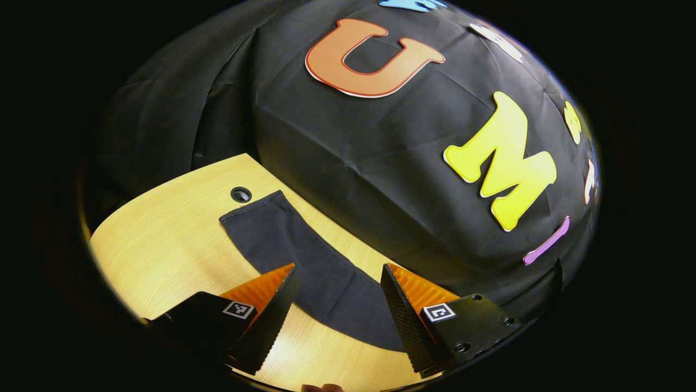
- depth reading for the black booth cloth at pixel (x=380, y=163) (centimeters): 38.5
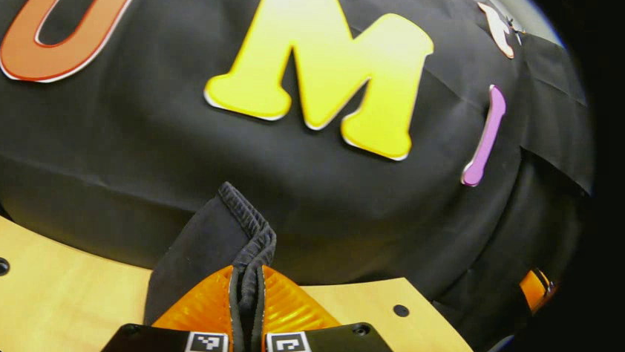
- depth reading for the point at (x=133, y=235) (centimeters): 28.9
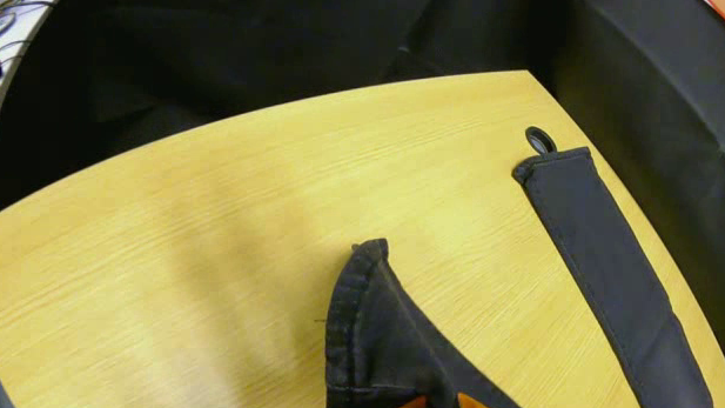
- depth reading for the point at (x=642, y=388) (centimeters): 29.3
